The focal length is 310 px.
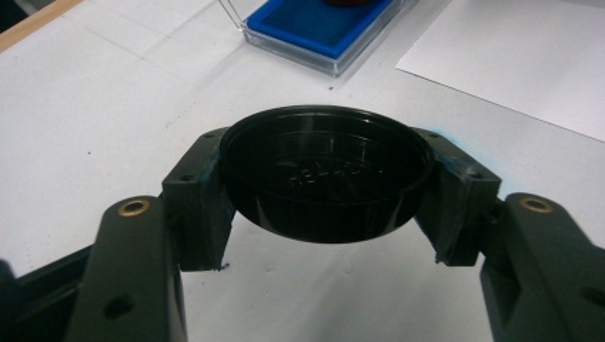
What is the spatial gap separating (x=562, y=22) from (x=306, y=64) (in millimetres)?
167

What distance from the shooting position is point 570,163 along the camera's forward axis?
0.149 m

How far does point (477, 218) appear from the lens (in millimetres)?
80

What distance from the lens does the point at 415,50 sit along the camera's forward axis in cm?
20.6

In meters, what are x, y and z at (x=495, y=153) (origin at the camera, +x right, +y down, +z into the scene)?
(0.099, -0.009, 0.158)

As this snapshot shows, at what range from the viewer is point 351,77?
20.3 cm

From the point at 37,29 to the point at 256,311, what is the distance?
1.352 ft

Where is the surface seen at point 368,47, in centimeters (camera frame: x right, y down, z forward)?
(4.6, -8.7, 21.6)

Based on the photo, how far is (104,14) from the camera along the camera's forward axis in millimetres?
306

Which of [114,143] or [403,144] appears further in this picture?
[114,143]

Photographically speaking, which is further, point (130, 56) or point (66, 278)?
point (130, 56)

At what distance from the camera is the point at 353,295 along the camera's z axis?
0.134 m

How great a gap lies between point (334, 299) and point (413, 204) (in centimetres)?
7.1

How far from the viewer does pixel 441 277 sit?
0.132 meters

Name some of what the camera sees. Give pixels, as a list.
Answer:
- shallow black round plastic lid (324, 174)

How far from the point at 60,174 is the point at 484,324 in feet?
0.818

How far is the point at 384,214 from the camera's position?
78mm

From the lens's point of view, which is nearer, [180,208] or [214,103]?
[180,208]
